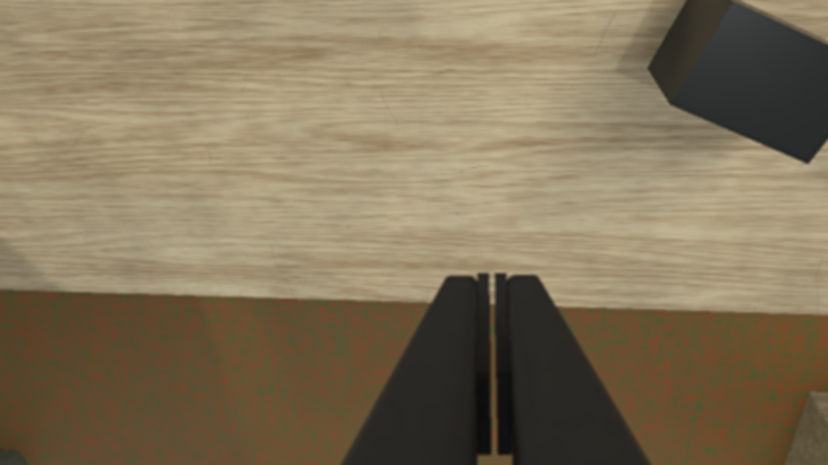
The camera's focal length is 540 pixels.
lateral offset of the block located at column 757, row 74 from the gripper fingers? Tell me briefly. About 125 mm right.
For the next grasp on pixel column 324, row 14, shift left or shift right? Tell me briefly. Pixel column 324, row 14? left.
How far is pixel column 439, row 2 from the fingertips, broken down into sideways, up-down and forward-back? Reply in plain English. To get to pixel column 439, row 2: 28 mm left, 16 mm up and 245 mm forward.
